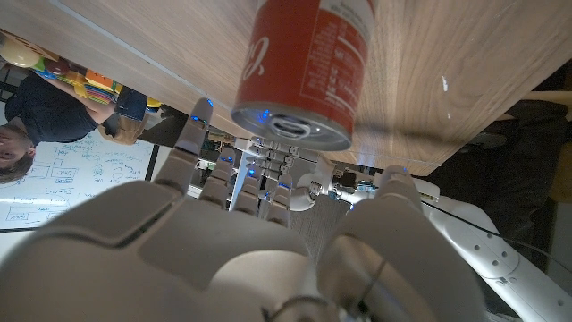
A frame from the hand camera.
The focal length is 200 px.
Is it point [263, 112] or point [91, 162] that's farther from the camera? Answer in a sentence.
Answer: Comparing point [263, 112] with point [91, 162], the object at greater depth is point [91, 162].
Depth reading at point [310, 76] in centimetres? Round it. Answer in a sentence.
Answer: The distance from the camera to point [310, 76] is 8 cm.
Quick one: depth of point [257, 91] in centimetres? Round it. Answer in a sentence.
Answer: The camera is separated from point [257, 91] by 9 cm.
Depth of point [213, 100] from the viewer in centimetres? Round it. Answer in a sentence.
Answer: Relative to the camera, point [213, 100] sits at a depth of 45 cm.
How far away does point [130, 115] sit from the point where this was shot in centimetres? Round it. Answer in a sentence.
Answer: Point [130, 115] lies at roughly 67 cm from the camera.
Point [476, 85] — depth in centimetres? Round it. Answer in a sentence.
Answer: Point [476, 85] has a depth from the camera of 19 cm.
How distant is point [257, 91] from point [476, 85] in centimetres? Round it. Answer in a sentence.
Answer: As the crow flies, point [476, 85] to point [257, 91] is 22 cm.
